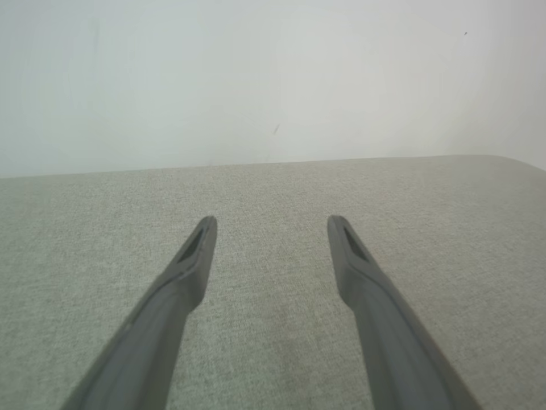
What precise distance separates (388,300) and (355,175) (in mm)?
286

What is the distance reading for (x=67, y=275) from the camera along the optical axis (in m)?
0.155

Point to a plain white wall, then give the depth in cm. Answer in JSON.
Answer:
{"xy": [247, 86], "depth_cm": 46.5}

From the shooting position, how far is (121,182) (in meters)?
0.275

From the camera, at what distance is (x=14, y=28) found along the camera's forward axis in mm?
331

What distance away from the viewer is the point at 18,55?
1.134ft

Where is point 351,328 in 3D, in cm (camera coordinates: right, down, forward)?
(4.3, 6.7, 14.7)

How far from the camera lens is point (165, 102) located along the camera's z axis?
1.428 ft

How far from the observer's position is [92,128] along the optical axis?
16.45 inches

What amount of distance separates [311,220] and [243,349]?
0.418 feet

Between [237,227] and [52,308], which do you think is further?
[237,227]

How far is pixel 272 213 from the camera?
237mm

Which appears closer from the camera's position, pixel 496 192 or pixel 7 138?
pixel 496 192

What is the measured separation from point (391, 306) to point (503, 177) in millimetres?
426

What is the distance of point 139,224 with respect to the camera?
20.5cm

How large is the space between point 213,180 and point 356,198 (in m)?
0.147

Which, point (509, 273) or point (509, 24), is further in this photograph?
point (509, 24)

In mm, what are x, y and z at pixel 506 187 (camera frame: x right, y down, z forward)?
(296, -23, 344)
